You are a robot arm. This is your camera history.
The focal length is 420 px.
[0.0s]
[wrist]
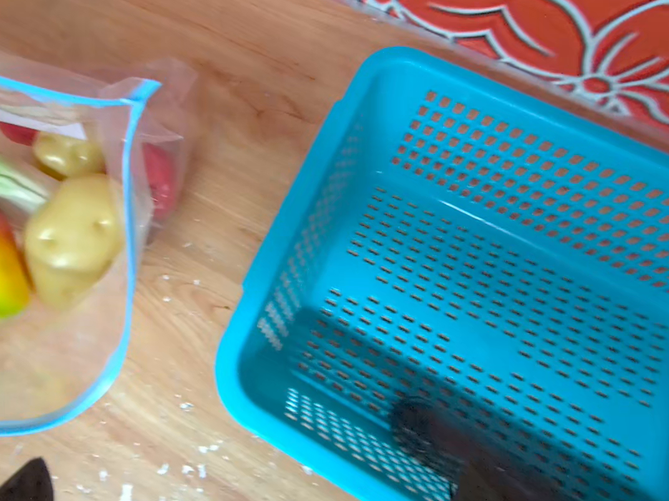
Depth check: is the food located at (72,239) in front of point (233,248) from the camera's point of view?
Yep.
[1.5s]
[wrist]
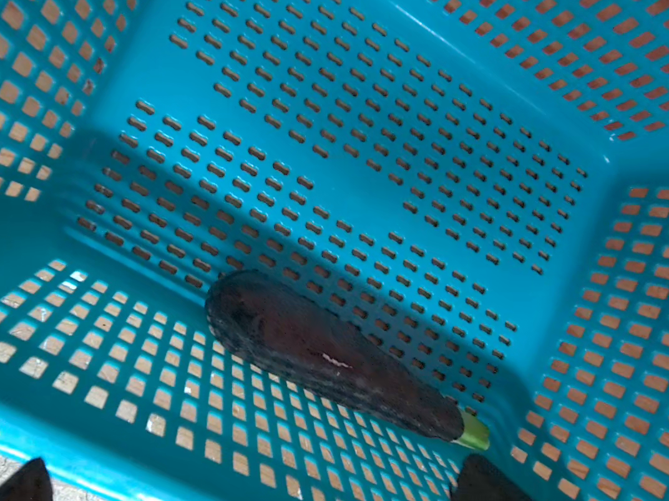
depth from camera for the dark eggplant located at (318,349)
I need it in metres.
0.203 meters.
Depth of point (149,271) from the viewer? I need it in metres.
0.205 meters.
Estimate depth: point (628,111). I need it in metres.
0.266 meters.
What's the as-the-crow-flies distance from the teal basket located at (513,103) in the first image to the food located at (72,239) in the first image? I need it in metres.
0.311 meters.
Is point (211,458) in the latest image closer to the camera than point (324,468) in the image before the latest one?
Yep.
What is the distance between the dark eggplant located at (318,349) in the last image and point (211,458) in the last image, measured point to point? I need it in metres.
0.078 meters.
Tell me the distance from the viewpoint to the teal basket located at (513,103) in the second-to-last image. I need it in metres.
0.317 meters.
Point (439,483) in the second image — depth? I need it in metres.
0.214 meters.
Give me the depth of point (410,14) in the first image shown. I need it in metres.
0.473 meters.
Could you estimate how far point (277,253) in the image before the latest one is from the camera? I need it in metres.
0.255 meters.
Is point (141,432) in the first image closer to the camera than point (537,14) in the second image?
Nope.
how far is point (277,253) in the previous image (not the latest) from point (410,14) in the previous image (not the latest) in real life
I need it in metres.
0.346 meters.
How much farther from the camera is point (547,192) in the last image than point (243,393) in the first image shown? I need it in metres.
0.058 meters.
